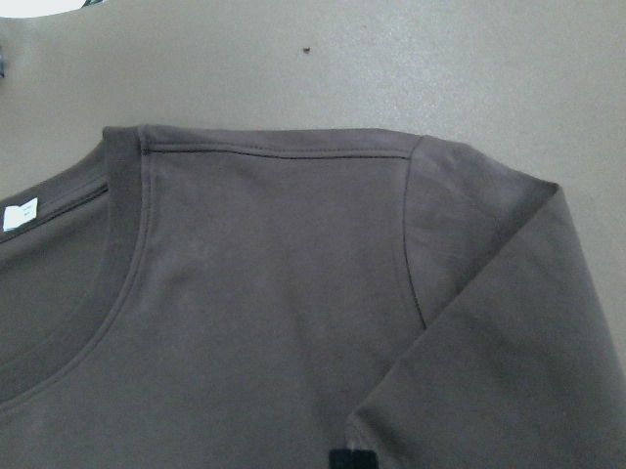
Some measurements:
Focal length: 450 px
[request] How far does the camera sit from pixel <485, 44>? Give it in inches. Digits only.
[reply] 8.4
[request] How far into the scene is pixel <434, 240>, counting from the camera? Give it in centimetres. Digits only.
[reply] 19.3
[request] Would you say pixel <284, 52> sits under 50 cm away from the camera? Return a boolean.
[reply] true
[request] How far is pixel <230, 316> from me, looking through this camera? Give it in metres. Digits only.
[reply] 0.197
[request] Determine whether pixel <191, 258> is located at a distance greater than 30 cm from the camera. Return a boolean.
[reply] false
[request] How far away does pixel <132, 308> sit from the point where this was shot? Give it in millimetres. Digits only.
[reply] 205
